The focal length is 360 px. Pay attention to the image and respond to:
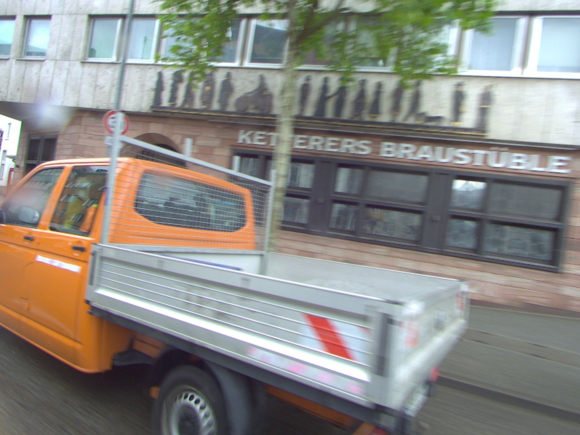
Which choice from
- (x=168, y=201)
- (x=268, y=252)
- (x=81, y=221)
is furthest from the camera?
(x=268, y=252)

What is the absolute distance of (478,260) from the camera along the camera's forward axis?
8.98 meters

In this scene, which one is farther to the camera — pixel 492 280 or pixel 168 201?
pixel 492 280

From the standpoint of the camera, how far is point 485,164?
9.07 m

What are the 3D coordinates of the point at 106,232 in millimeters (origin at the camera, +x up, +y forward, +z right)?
(-108, 2647, -1330)

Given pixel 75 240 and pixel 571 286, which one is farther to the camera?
pixel 571 286

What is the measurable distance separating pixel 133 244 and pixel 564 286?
386 inches

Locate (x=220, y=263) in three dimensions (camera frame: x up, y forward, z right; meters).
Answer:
(-0.39, 3.14, -0.60)

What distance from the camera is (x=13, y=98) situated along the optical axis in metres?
13.7

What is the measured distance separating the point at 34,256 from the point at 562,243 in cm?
1034

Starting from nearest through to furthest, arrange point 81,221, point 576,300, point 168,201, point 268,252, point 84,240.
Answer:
point 168,201, point 84,240, point 81,221, point 268,252, point 576,300

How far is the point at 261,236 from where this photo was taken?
371 centimetres

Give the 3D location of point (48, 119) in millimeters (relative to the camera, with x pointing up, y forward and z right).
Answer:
(3826, 15069, -9859)

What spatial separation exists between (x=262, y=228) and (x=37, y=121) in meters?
16.7

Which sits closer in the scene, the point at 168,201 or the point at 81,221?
the point at 168,201

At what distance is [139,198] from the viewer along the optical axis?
2419 millimetres

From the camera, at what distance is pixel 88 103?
1263 centimetres

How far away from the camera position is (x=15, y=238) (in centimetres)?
349

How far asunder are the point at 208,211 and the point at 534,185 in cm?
911

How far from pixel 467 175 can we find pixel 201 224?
27.4ft

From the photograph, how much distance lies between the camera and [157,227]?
264cm

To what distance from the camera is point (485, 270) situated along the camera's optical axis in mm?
8891

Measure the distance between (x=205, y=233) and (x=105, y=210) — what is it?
3.59 feet
